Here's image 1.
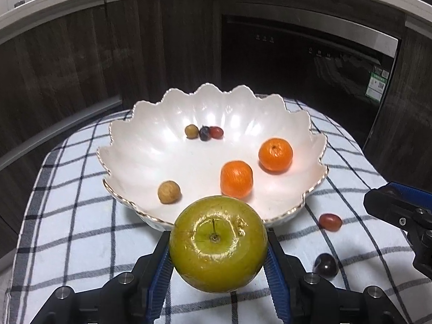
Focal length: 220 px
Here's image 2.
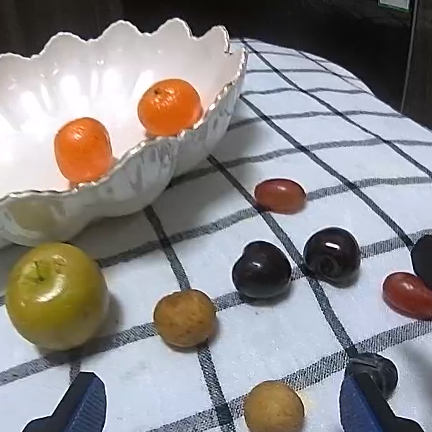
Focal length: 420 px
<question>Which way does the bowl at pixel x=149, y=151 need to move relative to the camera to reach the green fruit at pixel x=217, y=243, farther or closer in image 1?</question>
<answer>closer</answer>
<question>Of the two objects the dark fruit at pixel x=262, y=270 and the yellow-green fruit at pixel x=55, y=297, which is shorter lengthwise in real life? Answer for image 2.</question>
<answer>the dark fruit</answer>
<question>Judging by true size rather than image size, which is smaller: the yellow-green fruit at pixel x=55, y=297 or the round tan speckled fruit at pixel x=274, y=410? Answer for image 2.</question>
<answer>the round tan speckled fruit</answer>
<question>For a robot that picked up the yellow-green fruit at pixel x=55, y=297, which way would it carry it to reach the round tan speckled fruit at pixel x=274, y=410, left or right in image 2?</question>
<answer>right</answer>
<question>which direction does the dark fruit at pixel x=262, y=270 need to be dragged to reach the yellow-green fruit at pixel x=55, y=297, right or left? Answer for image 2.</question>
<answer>left</answer>
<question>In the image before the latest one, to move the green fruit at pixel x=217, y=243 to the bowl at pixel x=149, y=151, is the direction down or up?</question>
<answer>up</answer>
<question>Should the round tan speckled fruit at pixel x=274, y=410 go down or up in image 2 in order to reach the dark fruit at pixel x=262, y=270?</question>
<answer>up</answer>
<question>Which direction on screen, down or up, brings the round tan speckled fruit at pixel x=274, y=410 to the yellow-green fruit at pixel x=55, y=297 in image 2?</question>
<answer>up</answer>
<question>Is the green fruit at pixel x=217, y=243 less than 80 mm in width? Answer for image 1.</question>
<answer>yep</answer>
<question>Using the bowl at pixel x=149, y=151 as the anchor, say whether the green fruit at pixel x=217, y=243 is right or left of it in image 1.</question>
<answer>right</answer>
